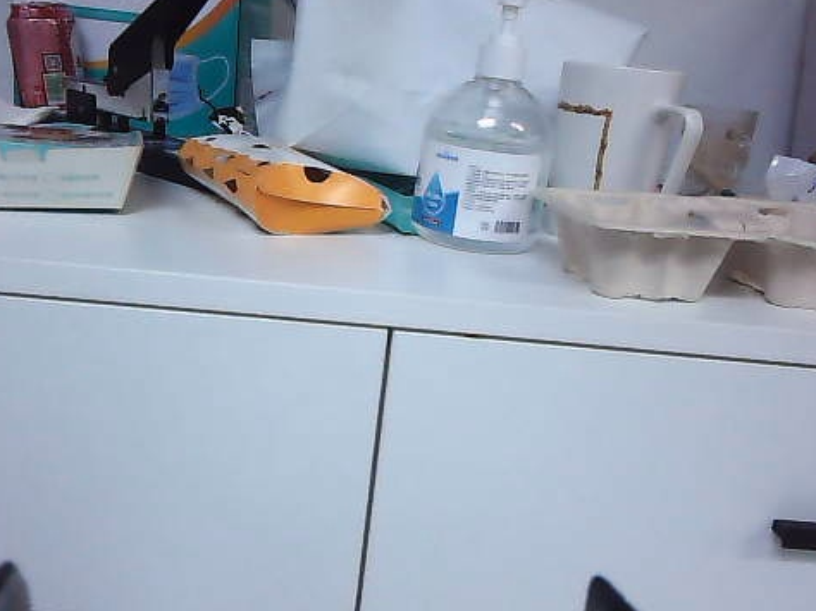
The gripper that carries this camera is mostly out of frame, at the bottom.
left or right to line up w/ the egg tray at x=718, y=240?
Right.
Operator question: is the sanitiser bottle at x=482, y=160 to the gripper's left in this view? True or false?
False.
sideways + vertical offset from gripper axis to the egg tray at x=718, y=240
18.8 cm right, then 12.1 cm down.
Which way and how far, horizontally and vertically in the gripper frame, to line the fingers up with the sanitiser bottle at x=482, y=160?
6.8 cm right, then 10.8 cm down.
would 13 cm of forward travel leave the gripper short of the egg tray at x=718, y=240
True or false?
True.
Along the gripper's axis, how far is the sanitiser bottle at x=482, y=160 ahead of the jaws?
38.9 cm.
